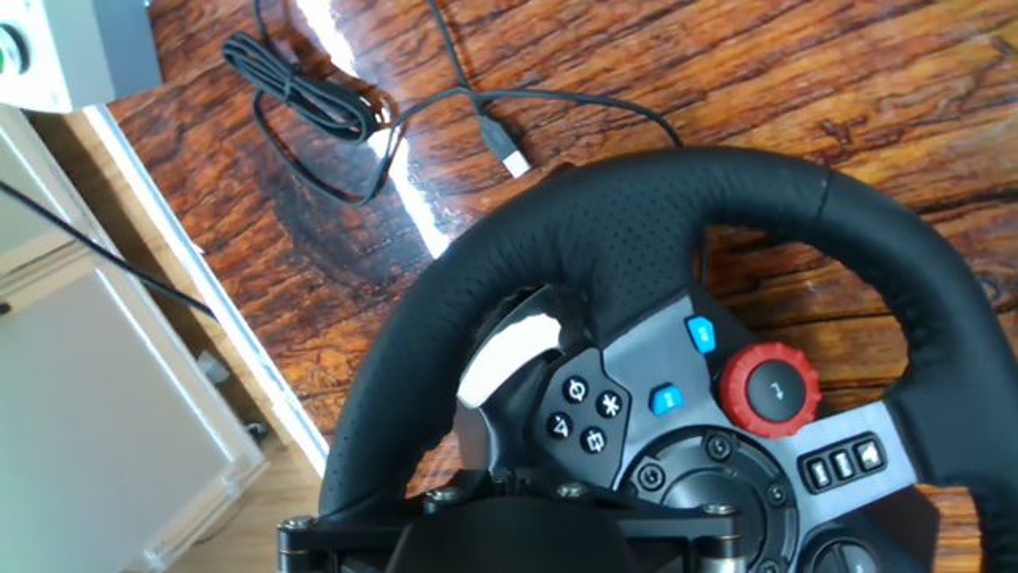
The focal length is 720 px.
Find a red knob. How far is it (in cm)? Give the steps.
Location: (769, 389)
Edges: (725, 372), (815, 406)
Span in pixels = √((815 - 725)² + (406 - 372)²) = 96 px
Actual span ≈ 3.6 cm
Depth = focal length × actual span / span in pixels = 720 × 3.6 / 96 = 27.0 cm
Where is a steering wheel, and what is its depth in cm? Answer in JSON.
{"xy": [595, 236], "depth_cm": 25.4}
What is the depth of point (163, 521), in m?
1.899
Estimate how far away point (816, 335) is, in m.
0.391
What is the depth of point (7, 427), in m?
1.645
